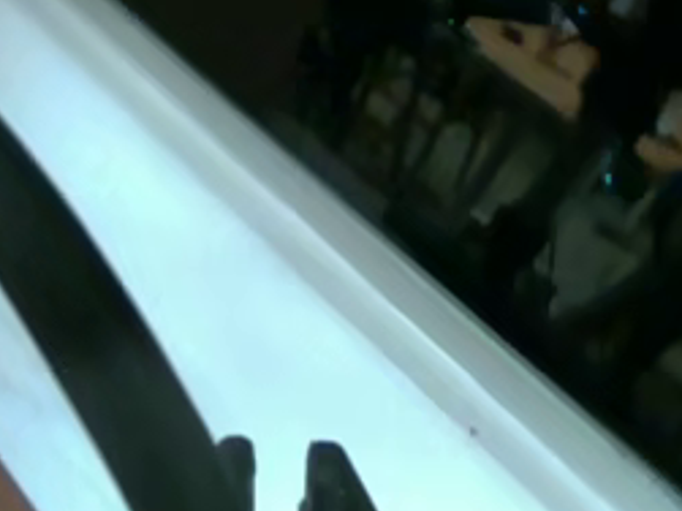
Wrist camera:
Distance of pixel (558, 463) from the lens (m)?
Depth: 0.484 meters.
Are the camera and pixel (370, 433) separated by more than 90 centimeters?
No.
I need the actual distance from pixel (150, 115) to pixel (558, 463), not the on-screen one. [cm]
~33.8 centimeters
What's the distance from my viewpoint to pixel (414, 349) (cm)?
Around 51.3 centimeters.
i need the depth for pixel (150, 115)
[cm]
Approximately 59.7 centimeters.
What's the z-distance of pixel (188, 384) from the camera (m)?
About 0.617 meters.
